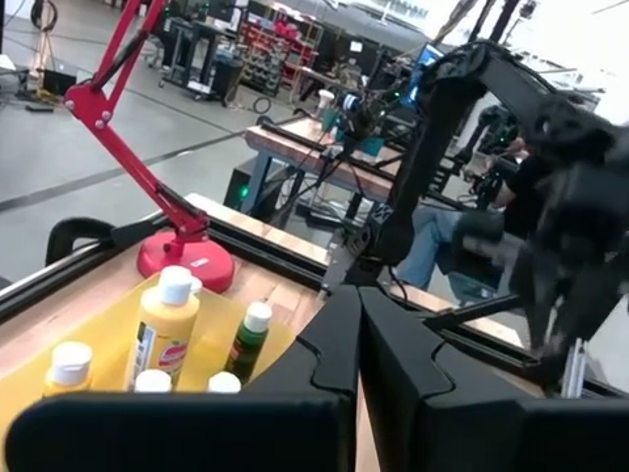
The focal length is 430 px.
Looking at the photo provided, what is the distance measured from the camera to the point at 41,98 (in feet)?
11.684

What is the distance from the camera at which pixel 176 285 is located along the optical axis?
1.171 feet

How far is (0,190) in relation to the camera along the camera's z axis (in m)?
2.227

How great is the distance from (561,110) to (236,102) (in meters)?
5.723

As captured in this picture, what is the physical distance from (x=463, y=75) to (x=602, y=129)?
0.238 m

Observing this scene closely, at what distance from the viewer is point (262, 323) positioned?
467 millimetres

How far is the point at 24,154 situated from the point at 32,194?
575mm

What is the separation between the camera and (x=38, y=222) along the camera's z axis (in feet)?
6.874

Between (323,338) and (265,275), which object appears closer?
(323,338)

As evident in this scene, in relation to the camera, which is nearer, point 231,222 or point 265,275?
point 265,275

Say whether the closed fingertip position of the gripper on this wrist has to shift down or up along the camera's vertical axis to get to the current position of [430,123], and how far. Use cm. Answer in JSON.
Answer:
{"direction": "up", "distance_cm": 18.9}

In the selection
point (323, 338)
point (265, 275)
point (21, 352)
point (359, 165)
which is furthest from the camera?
point (359, 165)

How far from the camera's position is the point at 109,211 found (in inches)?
95.66

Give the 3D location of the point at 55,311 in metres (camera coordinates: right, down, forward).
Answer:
(-0.305, 0.089, 0.499)

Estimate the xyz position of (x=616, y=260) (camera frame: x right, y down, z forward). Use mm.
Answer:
(241, 19, 333)

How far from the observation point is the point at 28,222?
2.065 m

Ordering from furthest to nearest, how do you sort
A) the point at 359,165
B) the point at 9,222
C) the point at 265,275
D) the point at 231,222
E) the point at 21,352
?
1. the point at 9,222
2. the point at 359,165
3. the point at 231,222
4. the point at 265,275
5. the point at 21,352

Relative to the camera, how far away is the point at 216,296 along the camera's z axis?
52.6cm

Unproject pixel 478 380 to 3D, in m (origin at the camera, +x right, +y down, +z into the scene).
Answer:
(0.024, 0.021, 0.061)

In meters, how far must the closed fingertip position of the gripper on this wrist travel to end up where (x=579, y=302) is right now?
0.303

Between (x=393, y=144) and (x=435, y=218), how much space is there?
1.467 ft

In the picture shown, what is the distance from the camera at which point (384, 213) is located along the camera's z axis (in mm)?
700

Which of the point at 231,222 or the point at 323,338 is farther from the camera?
the point at 231,222

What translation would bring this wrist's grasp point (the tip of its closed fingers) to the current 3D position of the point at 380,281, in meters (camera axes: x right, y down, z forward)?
(0.109, 0.062, 0.662)

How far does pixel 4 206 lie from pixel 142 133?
1.843m

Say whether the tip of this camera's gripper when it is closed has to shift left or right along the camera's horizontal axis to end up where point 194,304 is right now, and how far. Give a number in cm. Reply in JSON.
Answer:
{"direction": "left", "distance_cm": 11.8}
